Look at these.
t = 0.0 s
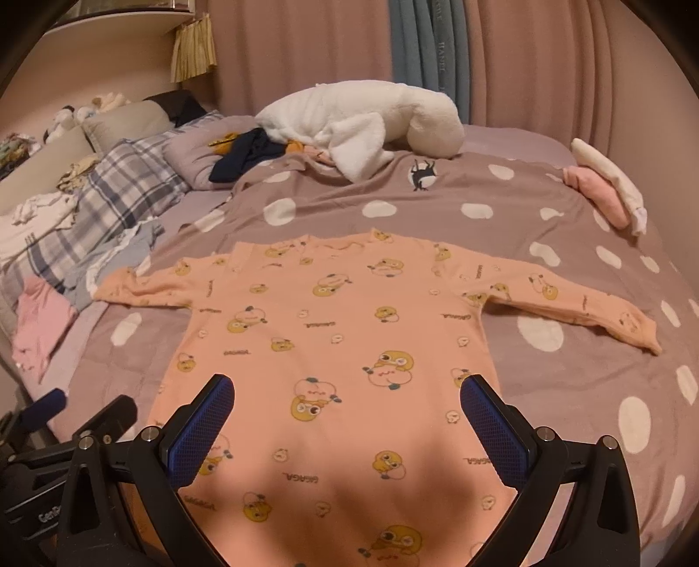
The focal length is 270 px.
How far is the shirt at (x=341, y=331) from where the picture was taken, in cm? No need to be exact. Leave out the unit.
28

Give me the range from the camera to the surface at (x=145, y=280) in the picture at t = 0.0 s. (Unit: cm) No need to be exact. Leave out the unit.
40

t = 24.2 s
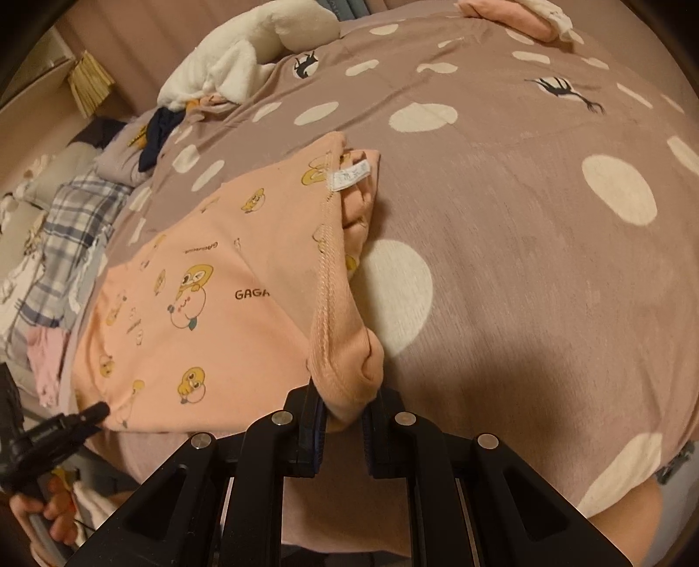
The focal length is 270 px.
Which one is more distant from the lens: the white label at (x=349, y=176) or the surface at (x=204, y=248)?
surface at (x=204, y=248)

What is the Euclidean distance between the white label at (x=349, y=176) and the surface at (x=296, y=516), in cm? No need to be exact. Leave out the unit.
18

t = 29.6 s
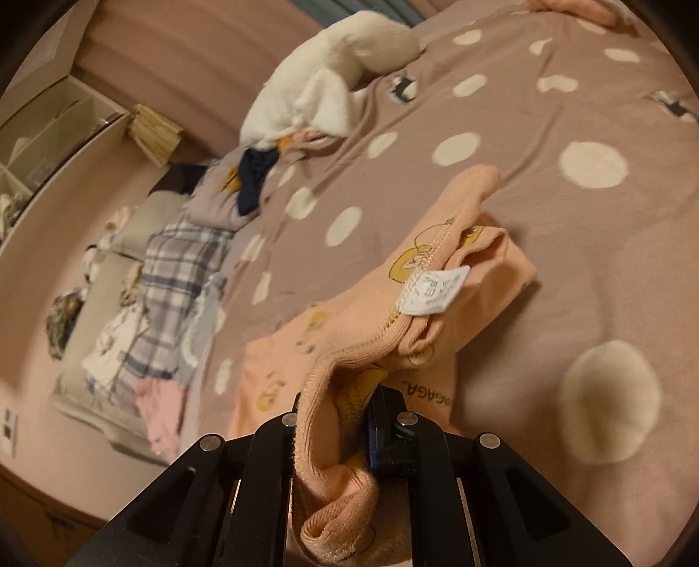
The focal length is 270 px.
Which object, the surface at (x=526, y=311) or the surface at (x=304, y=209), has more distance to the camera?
surface at (x=304, y=209)

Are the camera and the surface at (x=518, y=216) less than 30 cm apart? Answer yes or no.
Yes

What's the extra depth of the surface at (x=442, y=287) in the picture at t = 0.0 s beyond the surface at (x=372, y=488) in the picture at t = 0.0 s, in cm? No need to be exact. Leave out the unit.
16

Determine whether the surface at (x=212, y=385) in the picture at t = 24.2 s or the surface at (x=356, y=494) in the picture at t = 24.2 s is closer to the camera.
surface at (x=356, y=494) in the picture at t = 24.2 s

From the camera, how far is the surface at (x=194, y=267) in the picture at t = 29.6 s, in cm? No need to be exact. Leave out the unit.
74

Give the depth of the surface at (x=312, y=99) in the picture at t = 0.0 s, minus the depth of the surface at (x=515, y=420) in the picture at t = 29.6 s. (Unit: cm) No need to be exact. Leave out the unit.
46

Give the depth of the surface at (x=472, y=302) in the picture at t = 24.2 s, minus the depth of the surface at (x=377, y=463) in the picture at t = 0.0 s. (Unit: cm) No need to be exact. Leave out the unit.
-7

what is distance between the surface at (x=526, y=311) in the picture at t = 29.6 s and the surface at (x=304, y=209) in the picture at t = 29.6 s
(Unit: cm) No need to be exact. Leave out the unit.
43

